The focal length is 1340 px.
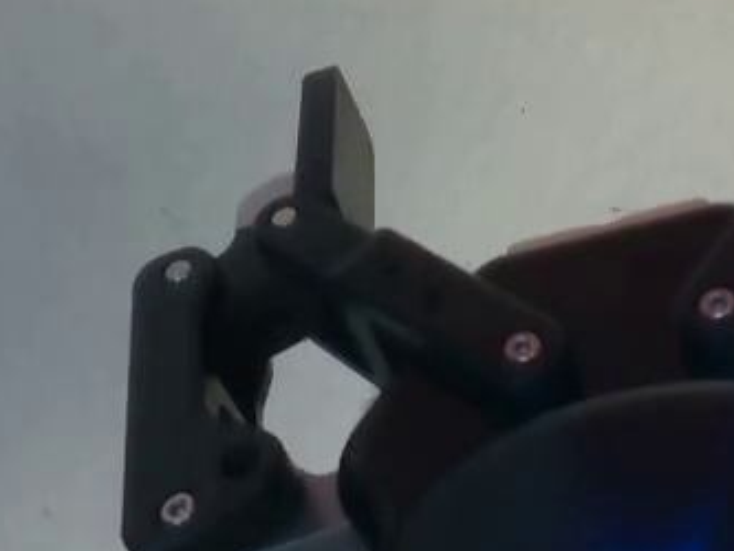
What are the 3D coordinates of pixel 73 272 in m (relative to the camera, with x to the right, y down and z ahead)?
(-0.098, -0.001, 0.455)

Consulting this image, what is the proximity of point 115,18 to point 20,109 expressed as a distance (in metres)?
0.044

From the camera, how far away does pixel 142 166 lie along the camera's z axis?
0.426m

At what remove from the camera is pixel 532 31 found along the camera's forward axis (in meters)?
0.404

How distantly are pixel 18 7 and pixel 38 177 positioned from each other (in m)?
0.063

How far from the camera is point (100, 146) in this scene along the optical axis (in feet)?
1.374

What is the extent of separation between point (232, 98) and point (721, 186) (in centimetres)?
17.2

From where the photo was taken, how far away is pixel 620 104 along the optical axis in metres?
0.428

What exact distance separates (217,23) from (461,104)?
0.082m

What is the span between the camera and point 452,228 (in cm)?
45.8

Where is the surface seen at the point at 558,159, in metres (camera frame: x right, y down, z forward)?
(0.064, -0.038, 0.442)

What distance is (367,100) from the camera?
1.365ft

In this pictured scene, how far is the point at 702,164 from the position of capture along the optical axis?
0.450m

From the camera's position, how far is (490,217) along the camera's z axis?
457 mm

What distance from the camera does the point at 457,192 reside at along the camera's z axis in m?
0.447

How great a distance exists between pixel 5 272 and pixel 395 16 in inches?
6.26

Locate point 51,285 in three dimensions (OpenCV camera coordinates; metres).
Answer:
(-0.106, 0.003, 0.458)
